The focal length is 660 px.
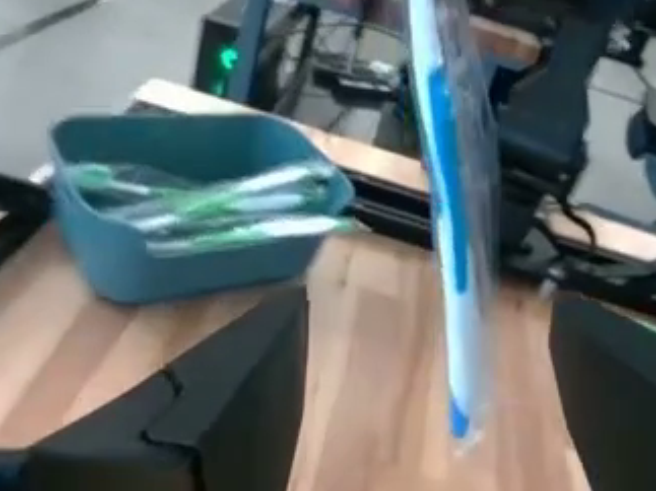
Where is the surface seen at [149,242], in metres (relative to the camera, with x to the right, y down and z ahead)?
(-0.114, -0.003, 0.433)

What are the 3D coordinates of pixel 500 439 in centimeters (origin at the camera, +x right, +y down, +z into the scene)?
(11.7, 13.1, 44.3)

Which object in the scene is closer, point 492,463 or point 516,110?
point 492,463

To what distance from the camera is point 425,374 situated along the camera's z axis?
1.570 feet

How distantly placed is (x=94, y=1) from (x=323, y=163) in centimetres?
342.1

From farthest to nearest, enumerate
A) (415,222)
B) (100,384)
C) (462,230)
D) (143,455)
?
1. (415,222)
2. (100,384)
3. (462,230)
4. (143,455)

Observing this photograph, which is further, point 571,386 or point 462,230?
point 462,230

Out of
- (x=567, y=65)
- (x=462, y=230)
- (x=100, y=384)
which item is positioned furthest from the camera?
(x=567, y=65)

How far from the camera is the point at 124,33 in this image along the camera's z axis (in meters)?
3.218

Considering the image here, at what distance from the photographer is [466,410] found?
201mm

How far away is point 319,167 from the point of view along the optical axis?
53.6 cm

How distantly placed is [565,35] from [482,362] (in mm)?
420

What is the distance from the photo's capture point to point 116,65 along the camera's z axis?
287.4 cm

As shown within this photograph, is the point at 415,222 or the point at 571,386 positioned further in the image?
the point at 415,222

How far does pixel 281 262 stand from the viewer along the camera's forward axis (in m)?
0.503

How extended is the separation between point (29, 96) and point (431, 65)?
2.641 meters

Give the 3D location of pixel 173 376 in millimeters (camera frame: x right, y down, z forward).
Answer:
(-17, 15, 76)

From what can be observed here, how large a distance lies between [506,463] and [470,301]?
0.287 m

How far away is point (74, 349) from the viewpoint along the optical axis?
1.384 ft

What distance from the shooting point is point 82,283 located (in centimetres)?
47.1

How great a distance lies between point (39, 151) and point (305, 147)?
1.891m

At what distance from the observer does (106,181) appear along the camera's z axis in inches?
19.34

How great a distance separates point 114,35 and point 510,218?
9.773ft
